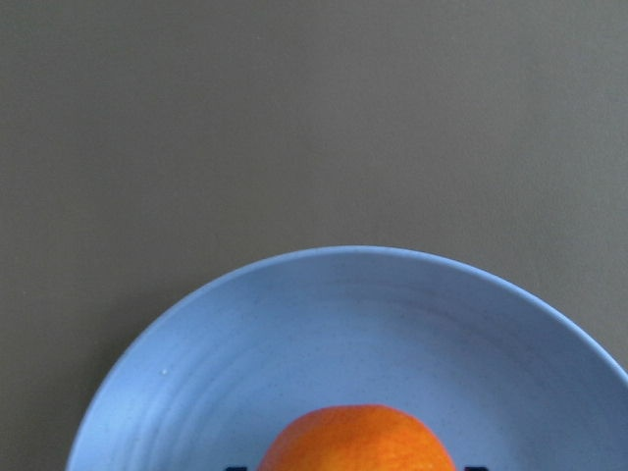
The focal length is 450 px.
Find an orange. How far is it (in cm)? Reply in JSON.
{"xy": [340, 437], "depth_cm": 14.5}
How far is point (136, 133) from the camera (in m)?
0.21
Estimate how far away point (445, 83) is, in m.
0.19
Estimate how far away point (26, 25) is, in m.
0.22
